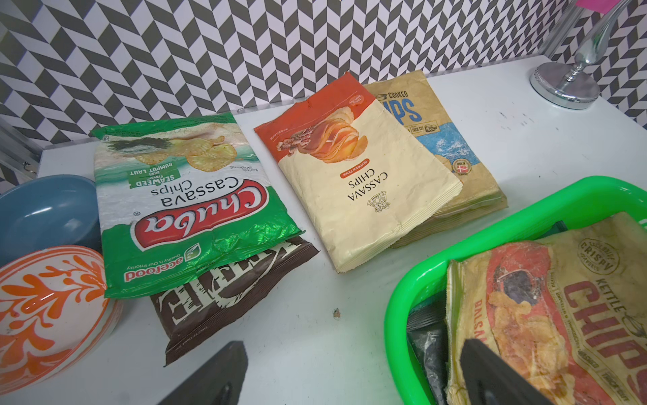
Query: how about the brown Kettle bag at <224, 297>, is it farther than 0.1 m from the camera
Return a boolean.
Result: True
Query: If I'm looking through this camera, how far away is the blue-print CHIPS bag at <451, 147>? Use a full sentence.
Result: The camera sees the blue-print CHIPS bag at <451, 147> at a depth of 0.377 m.
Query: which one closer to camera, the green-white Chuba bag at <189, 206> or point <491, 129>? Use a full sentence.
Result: Depth-wise, of the green-white Chuba bag at <189, 206> and point <491, 129>, the nearer is the green-white Chuba bag at <189, 206>.
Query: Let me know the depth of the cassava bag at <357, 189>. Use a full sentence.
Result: Along the camera's viewing axis, the cassava bag at <357, 189> is 0.324 m out.
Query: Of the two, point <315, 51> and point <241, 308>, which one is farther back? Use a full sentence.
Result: Comparing point <315, 51> with point <241, 308>, the object at greater depth is point <315, 51>.
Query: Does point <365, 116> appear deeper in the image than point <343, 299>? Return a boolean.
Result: True
